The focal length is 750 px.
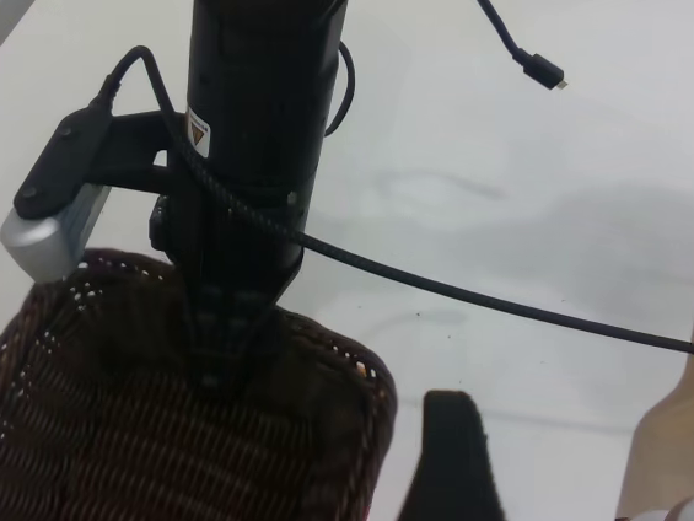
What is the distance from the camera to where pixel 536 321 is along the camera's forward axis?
1.776 ft

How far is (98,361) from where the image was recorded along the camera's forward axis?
0.47 metres

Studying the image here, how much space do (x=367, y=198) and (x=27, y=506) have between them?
31.3 centimetres

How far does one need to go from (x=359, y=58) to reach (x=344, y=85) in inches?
1.26

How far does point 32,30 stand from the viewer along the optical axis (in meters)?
0.64

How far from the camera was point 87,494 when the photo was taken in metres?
0.46

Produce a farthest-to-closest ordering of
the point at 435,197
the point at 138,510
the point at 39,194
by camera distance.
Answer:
1. the point at 435,197
2. the point at 138,510
3. the point at 39,194

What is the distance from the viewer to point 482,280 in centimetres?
55.4

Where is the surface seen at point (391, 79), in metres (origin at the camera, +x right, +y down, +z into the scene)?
(0.037, -0.152, 0.634)

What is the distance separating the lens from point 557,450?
1.642ft

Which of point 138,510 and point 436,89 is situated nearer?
point 138,510

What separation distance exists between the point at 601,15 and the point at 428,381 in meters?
0.38

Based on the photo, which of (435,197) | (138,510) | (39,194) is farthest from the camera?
(435,197)

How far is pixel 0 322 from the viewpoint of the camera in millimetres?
520

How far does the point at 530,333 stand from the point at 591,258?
8.1cm

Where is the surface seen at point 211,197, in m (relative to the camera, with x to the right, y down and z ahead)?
(-0.059, -0.027, 0.327)

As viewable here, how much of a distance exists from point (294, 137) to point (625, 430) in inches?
13.15

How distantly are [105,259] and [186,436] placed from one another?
0.12 m

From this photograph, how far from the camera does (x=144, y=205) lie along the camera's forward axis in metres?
0.57

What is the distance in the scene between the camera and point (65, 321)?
451 millimetres

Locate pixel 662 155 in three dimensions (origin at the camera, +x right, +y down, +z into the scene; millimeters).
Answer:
(254, -84, 613)

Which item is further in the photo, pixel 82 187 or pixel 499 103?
pixel 499 103

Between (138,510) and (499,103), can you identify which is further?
(499,103)
